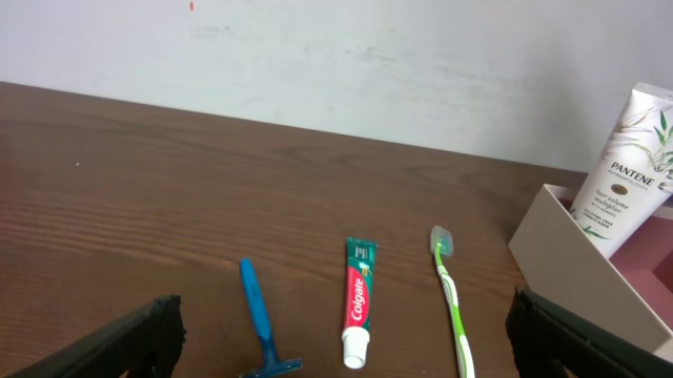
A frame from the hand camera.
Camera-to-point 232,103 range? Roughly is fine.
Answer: 58 cm
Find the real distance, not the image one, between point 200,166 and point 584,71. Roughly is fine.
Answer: 62 cm
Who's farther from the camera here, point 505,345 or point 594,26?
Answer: Point 594,26
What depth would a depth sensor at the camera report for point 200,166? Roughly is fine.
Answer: 45 cm
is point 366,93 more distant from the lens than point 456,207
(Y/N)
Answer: Y
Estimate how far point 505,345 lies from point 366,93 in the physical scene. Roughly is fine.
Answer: 42 cm
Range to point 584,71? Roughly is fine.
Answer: 56 cm
